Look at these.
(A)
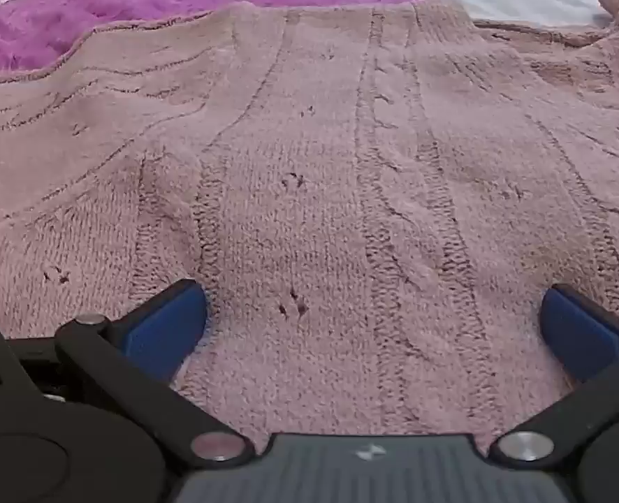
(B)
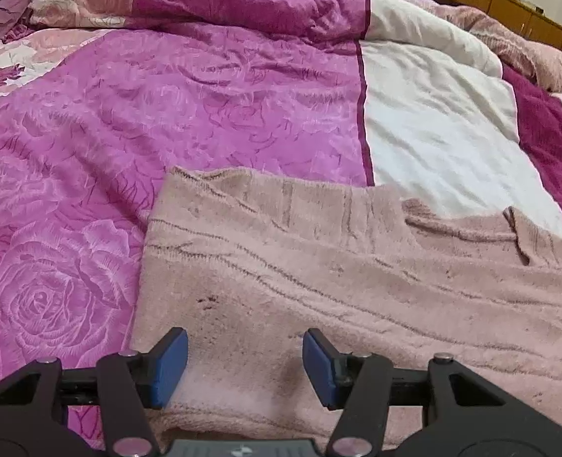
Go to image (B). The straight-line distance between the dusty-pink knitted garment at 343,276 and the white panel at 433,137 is twenty-seven centimetres.
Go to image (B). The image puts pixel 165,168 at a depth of twenty-eight centimetres.
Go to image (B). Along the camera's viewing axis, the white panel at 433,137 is forty-one centimetres out.
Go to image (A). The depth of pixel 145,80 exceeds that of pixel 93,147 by four centimetres.
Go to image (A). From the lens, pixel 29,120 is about twenty-two centimetres away.
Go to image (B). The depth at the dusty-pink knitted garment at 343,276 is twenty-three centimetres.
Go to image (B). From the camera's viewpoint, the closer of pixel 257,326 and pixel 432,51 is pixel 257,326.
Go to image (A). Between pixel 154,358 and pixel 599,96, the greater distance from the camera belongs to pixel 599,96.
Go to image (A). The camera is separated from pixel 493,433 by eleven centimetres.
